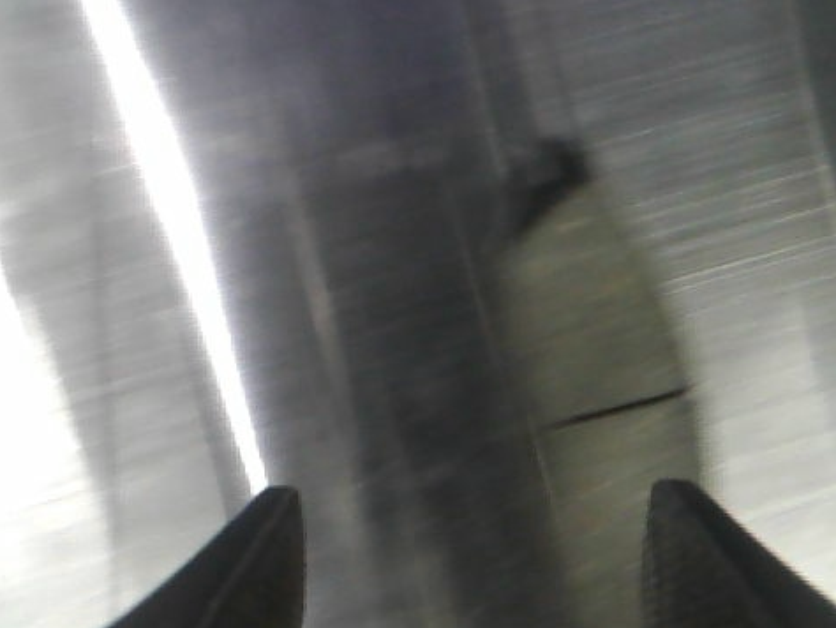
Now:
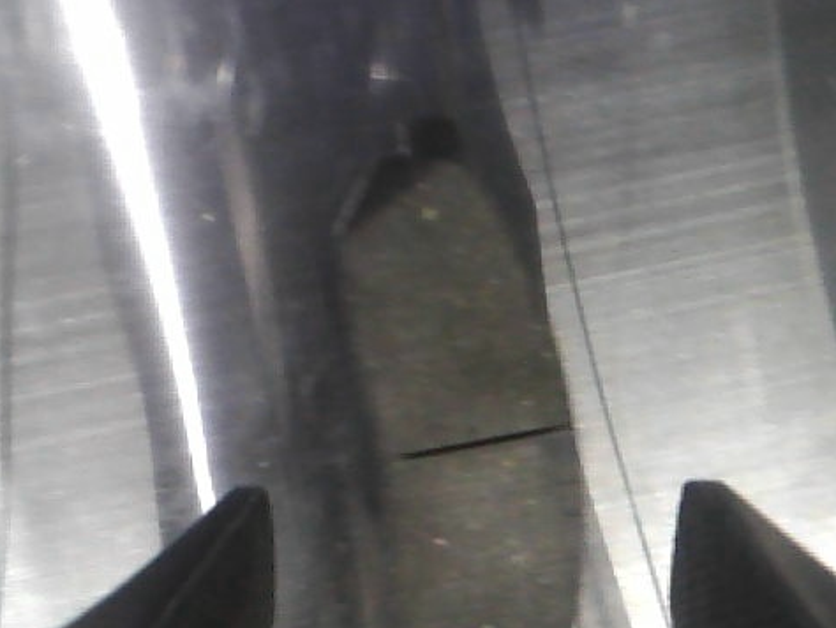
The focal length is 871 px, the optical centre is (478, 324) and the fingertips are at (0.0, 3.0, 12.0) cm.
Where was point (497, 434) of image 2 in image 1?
[632, 400]
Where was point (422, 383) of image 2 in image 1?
[572, 362]
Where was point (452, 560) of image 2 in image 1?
[601, 509]
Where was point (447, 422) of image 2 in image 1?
[593, 392]
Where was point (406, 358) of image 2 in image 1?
[560, 342]
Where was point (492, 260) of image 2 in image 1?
[622, 260]
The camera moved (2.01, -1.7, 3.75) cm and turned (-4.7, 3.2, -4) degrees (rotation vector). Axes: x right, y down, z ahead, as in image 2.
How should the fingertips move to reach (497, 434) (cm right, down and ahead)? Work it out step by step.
Same point in image 1: (632, 400)
Lens distortion: small
With the camera's turn undone = (632, 400) rotated by (4.7, -3.2, 4) degrees = (579, 337)
Disparity in y = 337 - 434 = -97 px
Pixels from centre = 337 - 324 = 13 px
Depth = (focal length × move down - pixels from centre × move ahead) / disparity = (871 × (-1.7) - 13 × 3.75) / (-97) = (-1480.7 - 48.75) / (-97) = -1529.45 / (-97) = 15.8 cm
Right of the camera = (x - centre x) × depth / focal length = (497 - 478) × 15.8 / 871 = 0.3 cm
Down from the camera = (y - centre y) × depth / focal length = (434 - 324) × 15.8 / 871 = 2.0 cm
From the fingertips = (right, down, depth) - fingertips = (0.3, 2.0, 15.8) - (0.0, 3.0, 12.0) = (0.3, -1.0, 3.8) cm
Between the fingers? no
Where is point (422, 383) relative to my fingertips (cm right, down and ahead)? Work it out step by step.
Same point in image 1: (572, 362)
Lens distortion: small
With the camera's turn undone = (572, 362) rotated by (4.7, -3.2, 4) degrees = (523, 295)
Disparity in x = 523 - 422 = 101 px
Pixels from centre = 523 - 478 = 45 px
Depth = (focal length × move right - pixels from centre × move ahead) / disparity = (871 × 2.01 - 45 × 3.75) / 101 = (1750.71 - 168.75) / 101 = 1581.96 / 101 = 15.7 cm
Right of the camera = (x - centre x) × depth / focal length = (422 - 478) × 15.7 / 871 = -1.0 cm
Down from the camera = (y - centre y) × depth / focal length = (383 - 324) × 15.7 / 871 = 1.1 cm
From the fingertips = (right, down, depth) - fingertips = (-1.0, 1.1, 15.7) - (0.0, 3.0, 12.0) = (-1.0, -1.9, 3.7) cm
Between the fingers? no
